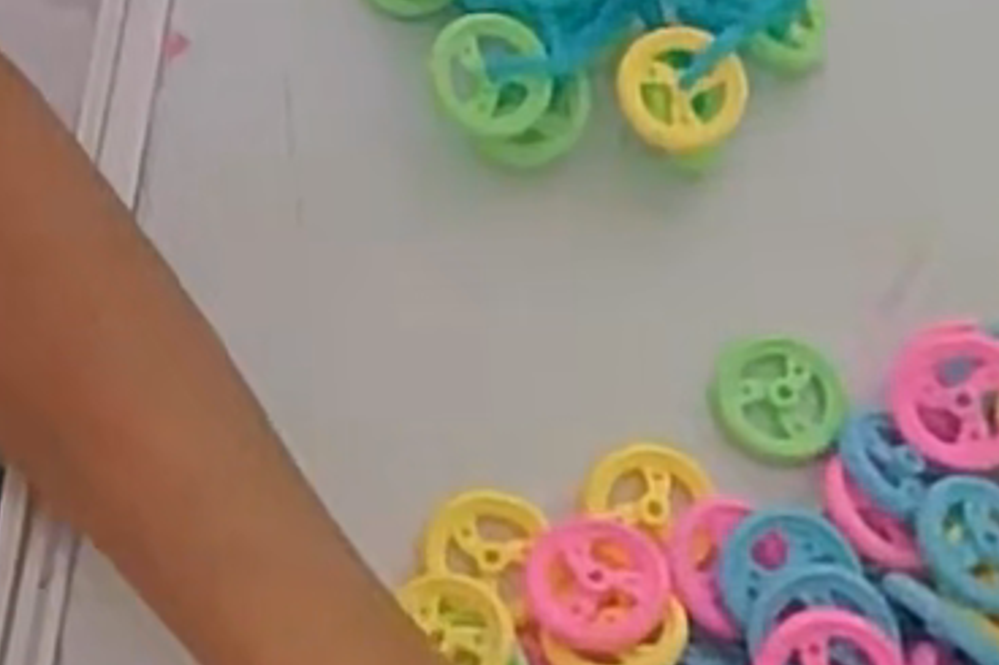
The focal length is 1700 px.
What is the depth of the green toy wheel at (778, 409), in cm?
38.6
